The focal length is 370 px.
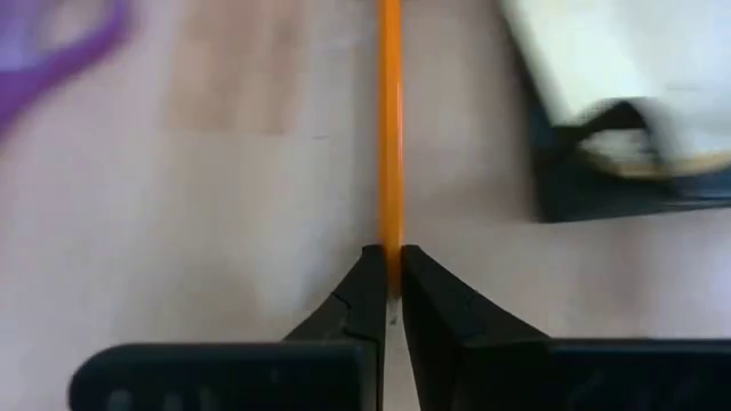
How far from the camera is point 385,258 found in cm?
9.7

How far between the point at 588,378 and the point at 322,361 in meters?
0.026

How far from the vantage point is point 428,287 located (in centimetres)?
7.8

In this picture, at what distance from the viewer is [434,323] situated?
0.070 m

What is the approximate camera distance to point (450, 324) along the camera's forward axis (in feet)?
0.209

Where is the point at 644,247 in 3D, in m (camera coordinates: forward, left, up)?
(0.103, -0.078, -0.012)

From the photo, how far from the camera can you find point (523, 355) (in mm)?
40

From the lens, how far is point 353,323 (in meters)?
0.063

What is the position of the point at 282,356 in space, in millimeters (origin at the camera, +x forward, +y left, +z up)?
(35, 8, -14)

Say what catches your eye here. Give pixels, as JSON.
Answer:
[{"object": "orange pencil", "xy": [390, 233]}]

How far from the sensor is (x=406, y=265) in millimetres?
93

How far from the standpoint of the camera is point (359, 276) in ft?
0.271

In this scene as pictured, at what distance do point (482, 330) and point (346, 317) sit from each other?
0.90 inches
